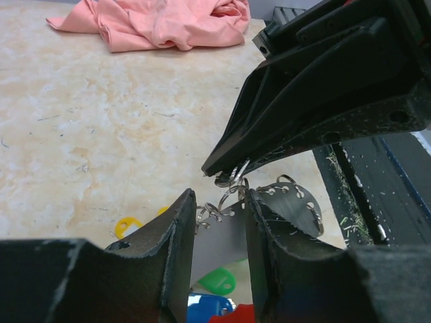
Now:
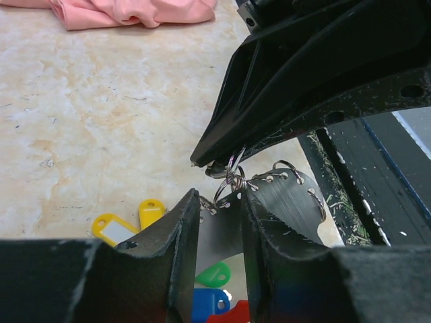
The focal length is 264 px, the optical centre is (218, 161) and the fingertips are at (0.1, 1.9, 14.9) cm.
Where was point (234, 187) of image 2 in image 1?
[239, 197]
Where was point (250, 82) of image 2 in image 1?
[258, 103]
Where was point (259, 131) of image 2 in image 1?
[263, 147]
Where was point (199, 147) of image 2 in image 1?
[210, 158]
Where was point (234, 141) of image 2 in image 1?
[239, 154]
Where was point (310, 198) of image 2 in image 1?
[309, 212]
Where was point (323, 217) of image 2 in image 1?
[321, 230]
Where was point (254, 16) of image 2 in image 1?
[267, 45]
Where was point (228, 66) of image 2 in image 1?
[242, 88]
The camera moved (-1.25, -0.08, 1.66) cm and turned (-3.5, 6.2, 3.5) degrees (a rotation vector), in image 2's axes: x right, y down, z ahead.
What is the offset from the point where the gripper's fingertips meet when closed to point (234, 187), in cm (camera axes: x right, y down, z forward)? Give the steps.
In image 1: (239, 197)
Lens distortion: small
Without the rotation = (239, 197) rotated by (3.5, -6.2, -3.5) degrees = (212, 180)
Parallax in x = 212 - 234 = -22 px
Pixels from centre = 212 - 218 = -6 px
Depth = (focal length × move right - pixels from centre × move ahead) / parallax = (264 × (-1.25) - (-6) × 1.66) / (-22) = (-330 - (-9.96)) / (-22) = -320.04 / (-22) = 14.5 cm
Right of the camera = (x - centre x) × depth / focal length = (234 - 218) × 14.5 / 264 = 0.9 cm
Down from the camera = (y - centre y) × depth / focal length = (187 - 161) × 14.5 / 264 = 1.4 cm
Offset = (right, down, depth) - fingertips = (0.9, 1.4, 14.5) - (0.1, 1.9, 14.9) = (0.8, -0.5, -0.4) cm
Would closing now pinch that exact spot? yes
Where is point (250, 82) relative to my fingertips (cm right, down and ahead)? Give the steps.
In image 1: (258, 103)
Lens distortion: small
Without the rotation = (258, 103) rotated by (3.5, -6.2, -3.5) degrees = (225, 85)
Parallax in x = 225 - 250 = -25 px
Pixels from centre = 225 - 218 = 7 px
Depth = (focal length × move right - pixels from centre × move ahead) / parallax = (264 × (-1.25) - 7 × 1.66) / (-25) = (-330 - 11.62) / (-25) = -341.62 / (-25) = 13.7 cm
Right of the camera = (x - centre x) × depth / focal length = (250 - 218) × 13.7 / 264 = 1.7 cm
Down from the camera = (y - centre y) × depth / focal length = (82 - 161) × 13.7 / 264 = -4.1 cm
Offset = (right, down, depth) - fingertips = (1.7, -4.1, 13.7) - (0.1, 1.9, 14.9) = (1.6, -6.0, -1.2) cm
Would closing now pinch that exact spot? no
